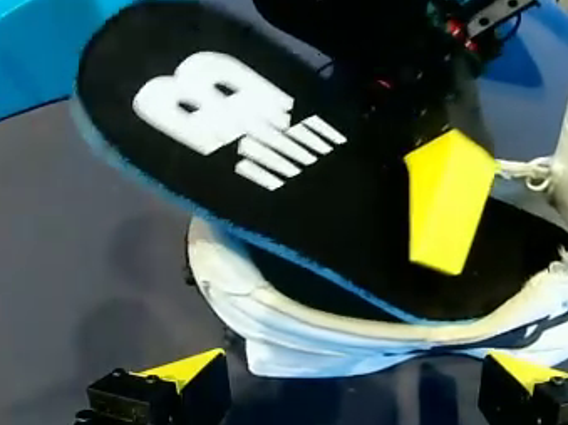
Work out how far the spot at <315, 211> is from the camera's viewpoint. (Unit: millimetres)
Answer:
95 mm, roughly.
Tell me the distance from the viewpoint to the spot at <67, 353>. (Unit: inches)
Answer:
8.0 in or so.
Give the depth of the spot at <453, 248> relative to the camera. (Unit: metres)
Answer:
About 0.097 m.
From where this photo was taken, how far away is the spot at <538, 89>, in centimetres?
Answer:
Close to 28.6 cm.
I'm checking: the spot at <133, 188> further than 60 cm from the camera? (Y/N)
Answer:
N
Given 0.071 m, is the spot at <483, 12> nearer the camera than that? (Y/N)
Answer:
N
